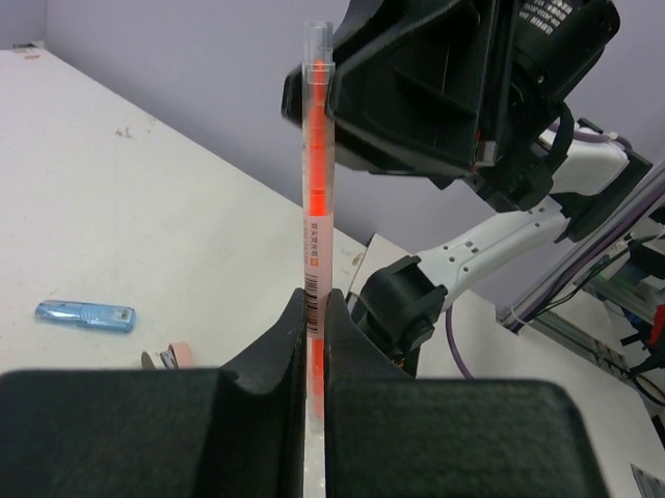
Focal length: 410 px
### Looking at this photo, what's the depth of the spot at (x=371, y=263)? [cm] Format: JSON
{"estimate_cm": 69.6}

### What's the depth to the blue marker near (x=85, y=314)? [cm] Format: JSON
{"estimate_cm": 39.0}

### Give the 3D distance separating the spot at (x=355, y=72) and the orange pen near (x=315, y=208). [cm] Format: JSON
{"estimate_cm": 4.1}

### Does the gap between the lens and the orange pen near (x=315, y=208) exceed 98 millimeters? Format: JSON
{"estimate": true}

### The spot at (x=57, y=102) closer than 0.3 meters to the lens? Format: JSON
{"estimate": false}

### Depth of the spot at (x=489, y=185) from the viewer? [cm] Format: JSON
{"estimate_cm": 29.2}

